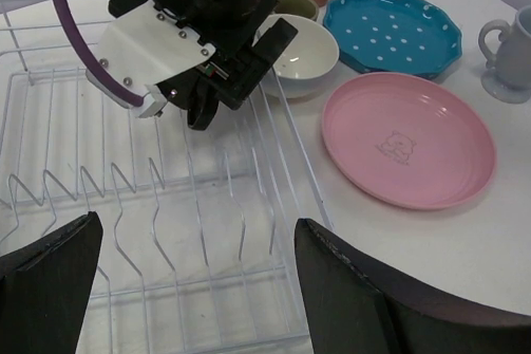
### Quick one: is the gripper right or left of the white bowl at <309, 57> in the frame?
left

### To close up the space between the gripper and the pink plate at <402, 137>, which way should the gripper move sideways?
right

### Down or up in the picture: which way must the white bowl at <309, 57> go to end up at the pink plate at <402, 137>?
down

